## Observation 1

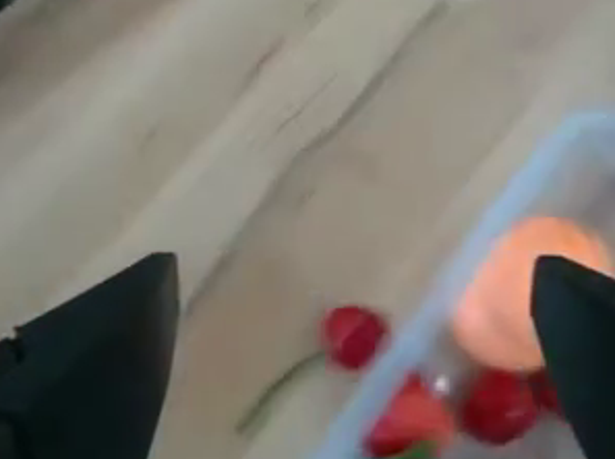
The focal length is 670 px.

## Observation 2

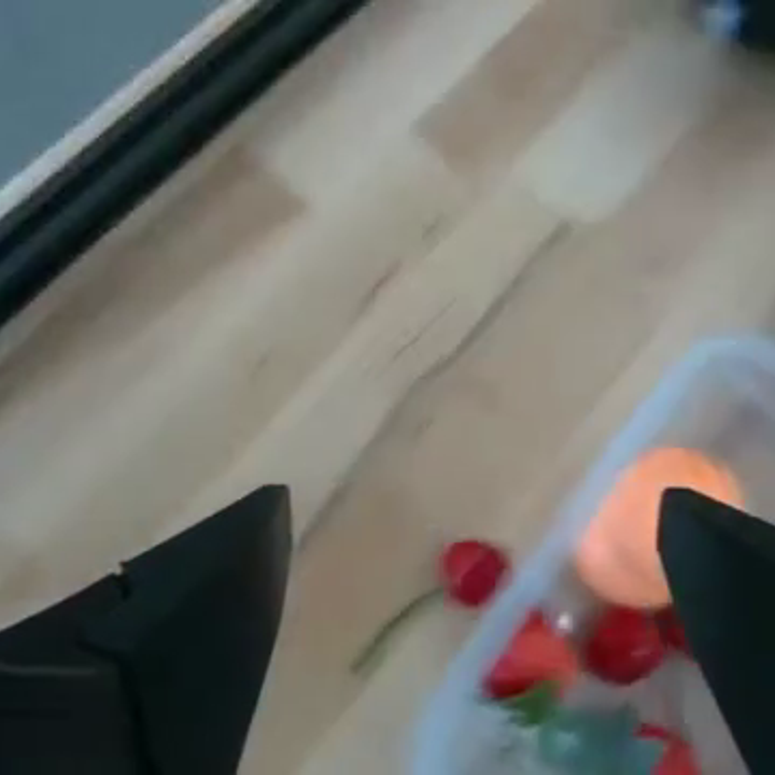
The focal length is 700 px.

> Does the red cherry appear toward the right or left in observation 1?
right
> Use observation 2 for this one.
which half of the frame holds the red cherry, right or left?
right
